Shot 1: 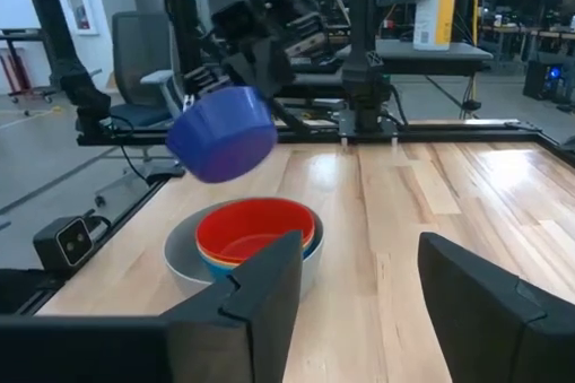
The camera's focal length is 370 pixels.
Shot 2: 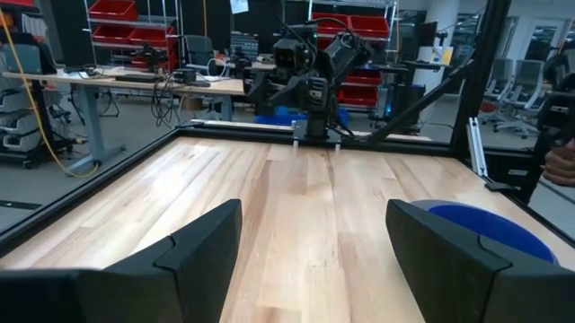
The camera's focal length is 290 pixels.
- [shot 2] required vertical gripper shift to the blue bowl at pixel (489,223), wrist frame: Down: 13 cm.
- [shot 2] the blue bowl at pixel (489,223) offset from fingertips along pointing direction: 21 cm.
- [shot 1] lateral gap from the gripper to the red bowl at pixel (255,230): Left: 10 cm.
